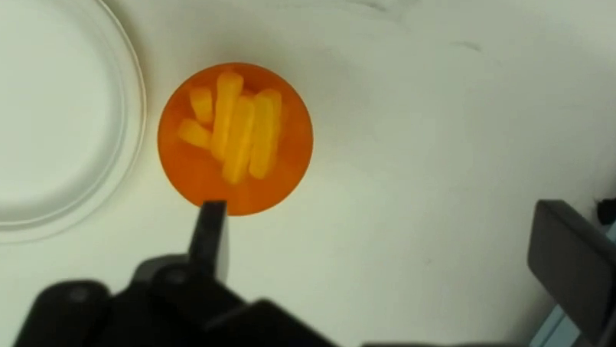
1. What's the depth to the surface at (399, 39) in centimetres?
approx. 35.9 cm
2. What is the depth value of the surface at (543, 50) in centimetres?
approx. 37.4 cm
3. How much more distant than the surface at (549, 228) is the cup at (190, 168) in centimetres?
approx. 14.1 cm
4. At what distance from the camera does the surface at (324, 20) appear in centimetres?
approx. 34.9 cm
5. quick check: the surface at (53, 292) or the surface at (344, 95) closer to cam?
the surface at (53, 292)
